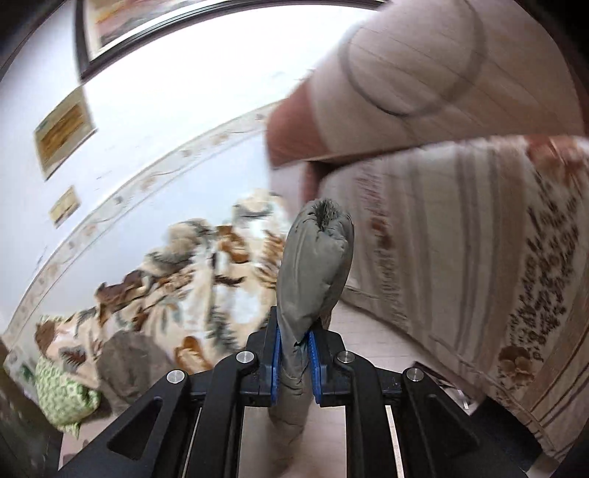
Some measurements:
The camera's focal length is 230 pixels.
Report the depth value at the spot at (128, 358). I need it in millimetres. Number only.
417

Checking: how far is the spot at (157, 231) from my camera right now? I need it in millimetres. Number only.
710

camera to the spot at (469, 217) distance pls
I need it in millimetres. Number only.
163

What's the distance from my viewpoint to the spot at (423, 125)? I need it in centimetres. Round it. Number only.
19

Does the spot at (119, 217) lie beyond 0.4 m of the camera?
yes

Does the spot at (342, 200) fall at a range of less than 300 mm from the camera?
no

